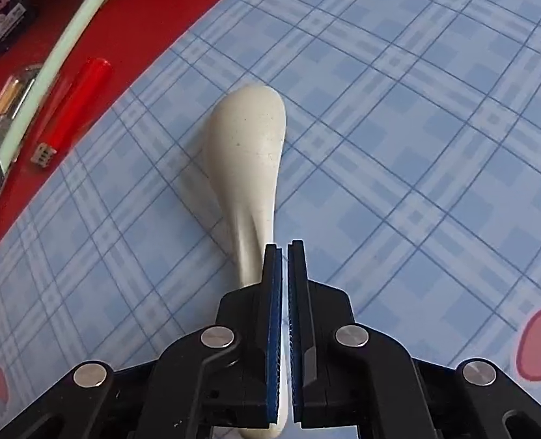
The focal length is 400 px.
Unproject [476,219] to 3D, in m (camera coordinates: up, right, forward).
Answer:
(-0.002, 0.071, 0.126)

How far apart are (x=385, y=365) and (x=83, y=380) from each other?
0.059m

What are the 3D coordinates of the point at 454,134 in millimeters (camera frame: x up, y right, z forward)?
(31, 70, 139)

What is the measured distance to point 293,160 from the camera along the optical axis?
0.162m

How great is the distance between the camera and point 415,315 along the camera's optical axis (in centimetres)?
12.5

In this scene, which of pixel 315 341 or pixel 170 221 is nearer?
pixel 315 341

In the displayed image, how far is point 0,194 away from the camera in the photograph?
246 mm

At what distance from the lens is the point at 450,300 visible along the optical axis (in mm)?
122

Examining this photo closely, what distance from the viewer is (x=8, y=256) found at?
219 millimetres

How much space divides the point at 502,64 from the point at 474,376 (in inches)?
5.12

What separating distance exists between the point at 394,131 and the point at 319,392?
0.109m

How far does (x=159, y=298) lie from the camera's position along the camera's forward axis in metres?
0.165

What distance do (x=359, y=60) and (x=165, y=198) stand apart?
10.8 cm

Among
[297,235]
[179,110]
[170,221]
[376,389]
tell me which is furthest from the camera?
[179,110]

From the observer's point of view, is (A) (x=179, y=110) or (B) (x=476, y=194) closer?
(B) (x=476, y=194)

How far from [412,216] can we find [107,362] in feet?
0.467

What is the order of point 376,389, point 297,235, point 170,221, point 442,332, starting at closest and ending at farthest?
point 376,389
point 442,332
point 297,235
point 170,221

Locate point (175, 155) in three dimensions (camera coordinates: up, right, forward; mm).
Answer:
(30, -46, 188)

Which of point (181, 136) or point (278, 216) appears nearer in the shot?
point (278, 216)

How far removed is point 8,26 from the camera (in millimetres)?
327

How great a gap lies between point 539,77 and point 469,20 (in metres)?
0.044

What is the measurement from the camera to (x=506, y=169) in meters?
0.126

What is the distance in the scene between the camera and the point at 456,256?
12.5 centimetres
